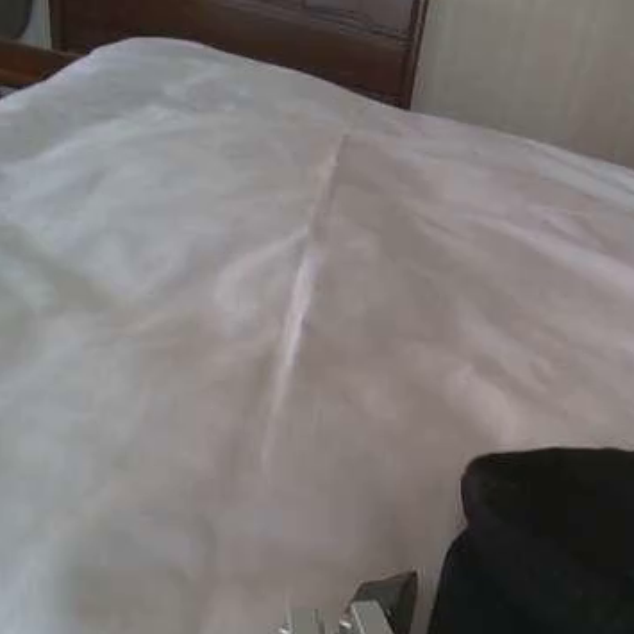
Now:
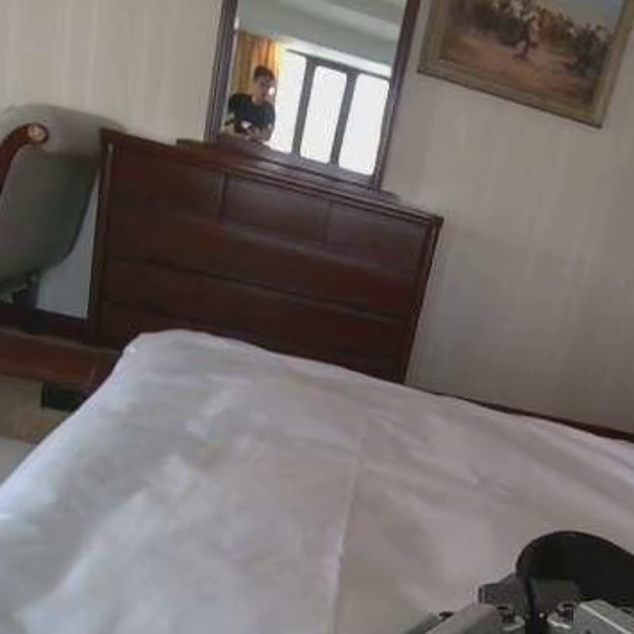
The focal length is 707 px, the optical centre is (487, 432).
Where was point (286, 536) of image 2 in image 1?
[271, 150]
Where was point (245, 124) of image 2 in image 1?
out of view
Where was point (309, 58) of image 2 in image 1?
out of view
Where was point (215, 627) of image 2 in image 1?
[198, 186]
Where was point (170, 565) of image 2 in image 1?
[148, 152]
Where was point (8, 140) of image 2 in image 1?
out of view
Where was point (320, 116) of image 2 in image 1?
out of view
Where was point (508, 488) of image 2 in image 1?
[506, 164]
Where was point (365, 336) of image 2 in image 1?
hidden
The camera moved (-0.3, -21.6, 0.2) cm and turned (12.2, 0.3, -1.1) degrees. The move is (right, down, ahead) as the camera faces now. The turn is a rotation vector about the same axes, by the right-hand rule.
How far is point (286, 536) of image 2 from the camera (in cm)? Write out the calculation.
Same point in image 1: (271, 150)
Lens distortion: small
With the camera's turn undone = (271, 150) rotated by (-12.2, -0.3, 1.1) degrees = (284, 309)
Shift in y = 309 - 536 = -227 px
Pixels from centre = 309 - 432 = -123 px
Depth = (focal length * move down - pixels from centre * move ahead) / shift = (707 * (-21.6) - (-123) * 0.2) / (-227) = (-15271.2 - (-24.6)) / (-227) = -15246.6 / (-227) = 67.2 cm
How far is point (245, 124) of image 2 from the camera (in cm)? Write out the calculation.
Same point in image 1: out of view, so can't triangulate
Estimated depth ≈ 274.2 cm
